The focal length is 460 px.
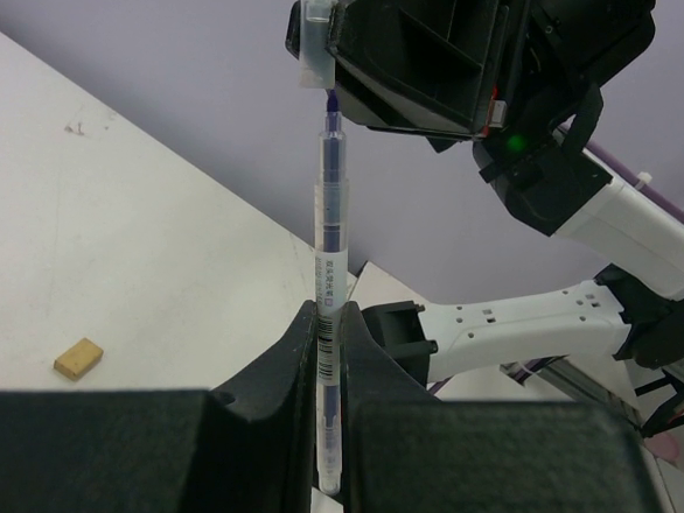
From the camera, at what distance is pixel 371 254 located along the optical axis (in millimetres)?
741

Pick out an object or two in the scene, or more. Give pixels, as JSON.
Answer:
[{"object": "pen", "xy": [330, 210]}]

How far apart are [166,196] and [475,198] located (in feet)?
1.420

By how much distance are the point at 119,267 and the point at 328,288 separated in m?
0.435

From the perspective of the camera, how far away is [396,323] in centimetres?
42.6

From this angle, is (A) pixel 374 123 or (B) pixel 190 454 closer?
(B) pixel 190 454

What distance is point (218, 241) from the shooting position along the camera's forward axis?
60.9 centimetres

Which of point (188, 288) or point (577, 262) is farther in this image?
point (577, 262)

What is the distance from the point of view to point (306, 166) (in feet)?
2.299

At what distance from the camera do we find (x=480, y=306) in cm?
43.4

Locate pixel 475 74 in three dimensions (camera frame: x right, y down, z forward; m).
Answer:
(0.049, -0.067, 0.166)

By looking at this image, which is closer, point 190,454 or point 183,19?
point 190,454

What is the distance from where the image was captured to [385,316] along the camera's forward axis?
0.427 meters

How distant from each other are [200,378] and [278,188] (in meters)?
0.364

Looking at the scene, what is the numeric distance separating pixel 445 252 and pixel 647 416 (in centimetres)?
58.7

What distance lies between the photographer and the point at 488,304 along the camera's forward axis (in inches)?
17.10

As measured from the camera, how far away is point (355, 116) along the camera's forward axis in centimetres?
18.1

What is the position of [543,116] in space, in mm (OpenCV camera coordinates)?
(120, -84, 268)
